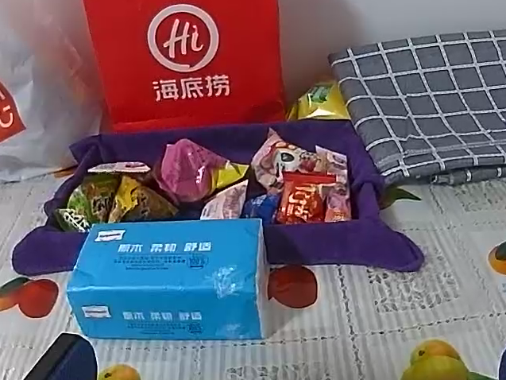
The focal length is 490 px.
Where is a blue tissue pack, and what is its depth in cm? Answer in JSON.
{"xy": [176, 278], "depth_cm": 35.4}
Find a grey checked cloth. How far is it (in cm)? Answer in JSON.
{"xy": [449, 106], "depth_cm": 60.3}
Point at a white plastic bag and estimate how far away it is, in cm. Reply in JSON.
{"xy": [4, 106], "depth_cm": 52.6}
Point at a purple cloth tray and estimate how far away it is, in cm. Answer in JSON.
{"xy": [361, 242], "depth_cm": 43.4}
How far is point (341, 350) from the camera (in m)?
0.366
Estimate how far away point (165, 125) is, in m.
0.605
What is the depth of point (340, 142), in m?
0.575
